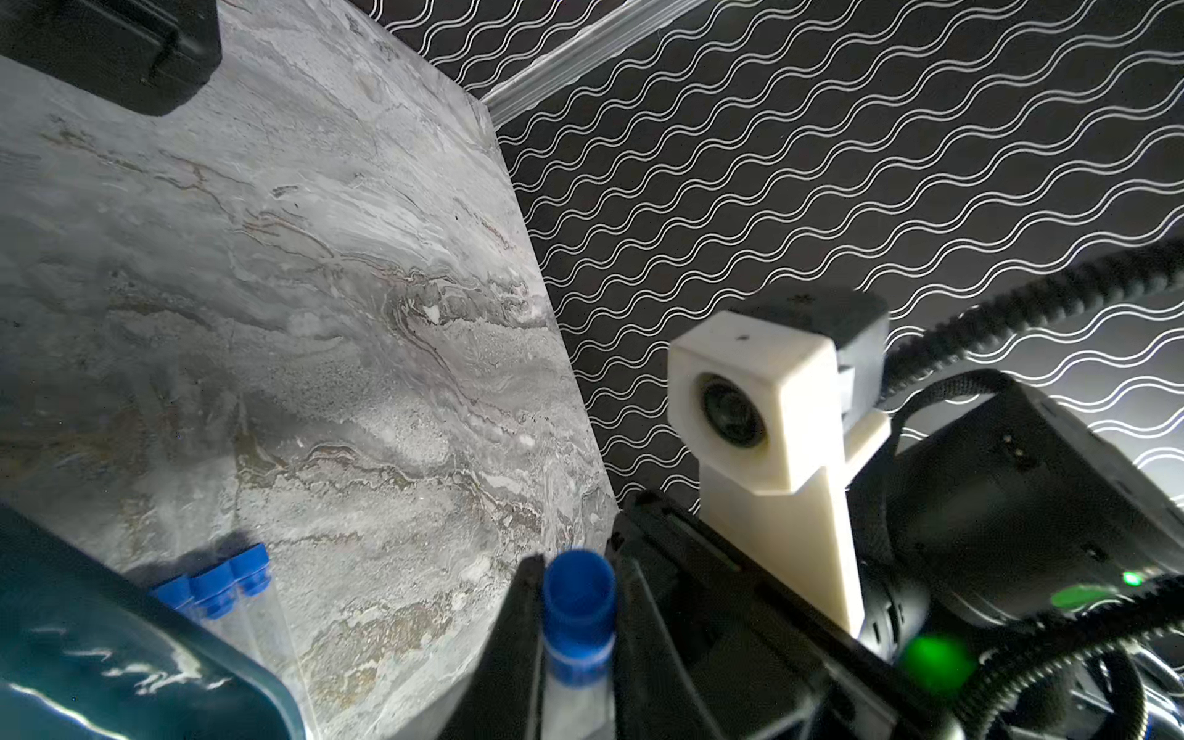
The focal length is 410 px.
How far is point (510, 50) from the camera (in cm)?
61.2
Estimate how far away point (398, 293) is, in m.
0.361
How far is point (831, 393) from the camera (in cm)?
9.2
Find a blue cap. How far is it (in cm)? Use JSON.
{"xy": [577, 579], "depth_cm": 7.7}
